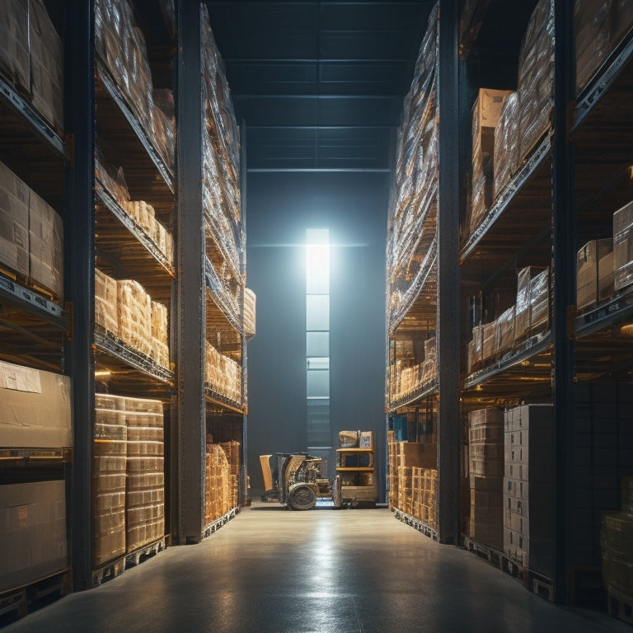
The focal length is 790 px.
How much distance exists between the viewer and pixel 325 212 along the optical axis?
2184 centimetres

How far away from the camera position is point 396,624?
490 centimetres

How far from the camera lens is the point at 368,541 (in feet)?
32.5

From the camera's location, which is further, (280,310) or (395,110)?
(280,310)

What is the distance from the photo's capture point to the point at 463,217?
9586 millimetres

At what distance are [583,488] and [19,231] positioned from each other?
420 centimetres

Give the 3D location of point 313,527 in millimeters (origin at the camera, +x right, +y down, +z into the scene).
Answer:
(-45, 3264, 12188)

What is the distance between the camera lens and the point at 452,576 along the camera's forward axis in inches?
267

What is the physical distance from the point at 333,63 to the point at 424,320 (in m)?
5.19

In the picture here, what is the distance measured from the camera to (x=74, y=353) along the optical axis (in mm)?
6016

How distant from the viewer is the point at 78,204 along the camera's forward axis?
6.06m

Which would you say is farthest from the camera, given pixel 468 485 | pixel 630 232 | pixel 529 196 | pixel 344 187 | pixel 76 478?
pixel 344 187

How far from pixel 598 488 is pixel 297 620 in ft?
7.52

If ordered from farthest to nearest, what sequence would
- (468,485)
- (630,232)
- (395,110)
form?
(395,110) → (468,485) → (630,232)

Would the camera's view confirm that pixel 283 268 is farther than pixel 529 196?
Yes

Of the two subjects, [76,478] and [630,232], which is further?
[76,478]

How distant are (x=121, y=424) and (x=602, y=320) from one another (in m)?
4.17

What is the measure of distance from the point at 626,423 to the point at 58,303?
4.24 metres

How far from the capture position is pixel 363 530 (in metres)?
11.5

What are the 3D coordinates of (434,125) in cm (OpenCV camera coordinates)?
(155, -249, 1028)

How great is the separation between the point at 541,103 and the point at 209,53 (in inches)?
256

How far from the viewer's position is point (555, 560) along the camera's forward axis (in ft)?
17.8

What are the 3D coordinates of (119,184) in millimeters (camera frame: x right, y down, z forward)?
(-1875, -1256, 7469)
